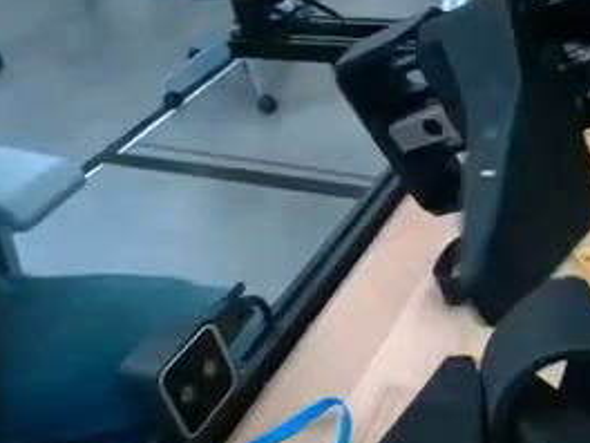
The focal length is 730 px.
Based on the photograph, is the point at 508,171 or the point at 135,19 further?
the point at 135,19

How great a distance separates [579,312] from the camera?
0.336 ft

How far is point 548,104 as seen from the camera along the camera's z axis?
0.157 m

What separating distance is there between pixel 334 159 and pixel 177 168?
1.658 ft

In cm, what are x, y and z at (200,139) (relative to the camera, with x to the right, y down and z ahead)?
(-30.0, -26.6, 252.0)

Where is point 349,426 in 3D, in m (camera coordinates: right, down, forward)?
(0.027, 0.101, 0.354)

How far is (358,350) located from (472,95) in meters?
0.264

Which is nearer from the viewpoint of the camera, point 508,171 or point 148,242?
point 508,171

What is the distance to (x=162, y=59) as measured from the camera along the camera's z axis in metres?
3.156

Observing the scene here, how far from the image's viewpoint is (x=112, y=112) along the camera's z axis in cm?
281.7

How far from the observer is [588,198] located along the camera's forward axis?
159 millimetres

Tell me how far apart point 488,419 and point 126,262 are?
1979 mm

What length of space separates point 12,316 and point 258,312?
1.407 ft

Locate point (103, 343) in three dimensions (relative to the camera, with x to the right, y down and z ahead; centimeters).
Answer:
(-17.9, 11.8, 73.5)

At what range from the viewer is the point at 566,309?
0.103 m

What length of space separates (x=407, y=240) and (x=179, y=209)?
1.736 m

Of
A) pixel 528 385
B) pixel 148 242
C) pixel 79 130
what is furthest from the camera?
pixel 79 130

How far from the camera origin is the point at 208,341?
36.1cm

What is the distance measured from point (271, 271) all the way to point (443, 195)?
1613mm

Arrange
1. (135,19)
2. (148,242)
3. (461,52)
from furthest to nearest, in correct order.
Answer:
(135,19) > (148,242) > (461,52)

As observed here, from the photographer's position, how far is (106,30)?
361.0cm

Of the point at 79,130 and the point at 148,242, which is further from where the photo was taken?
the point at 79,130

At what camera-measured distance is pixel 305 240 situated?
1905 millimetres
